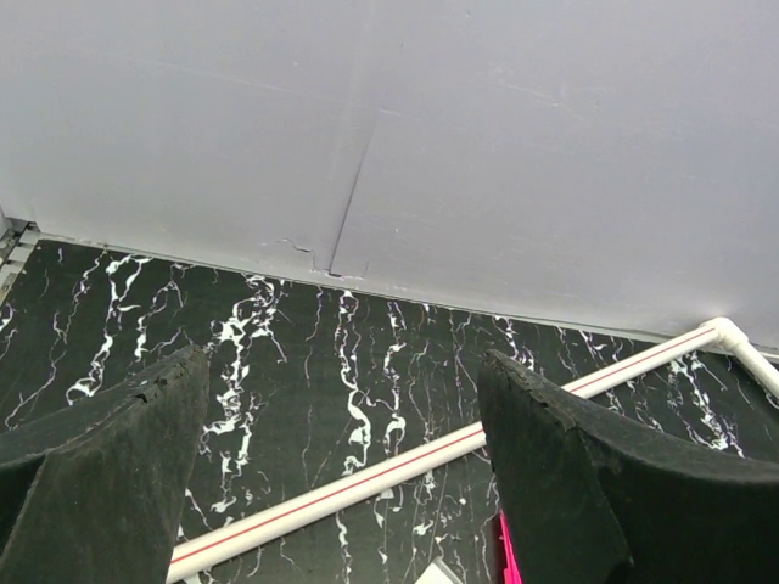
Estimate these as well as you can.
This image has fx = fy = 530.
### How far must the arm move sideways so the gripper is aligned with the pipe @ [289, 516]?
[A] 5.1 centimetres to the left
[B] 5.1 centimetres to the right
[A]

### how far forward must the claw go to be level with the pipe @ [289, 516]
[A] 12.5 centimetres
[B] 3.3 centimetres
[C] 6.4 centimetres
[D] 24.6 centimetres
[C]

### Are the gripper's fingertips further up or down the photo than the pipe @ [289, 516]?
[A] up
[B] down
[A]

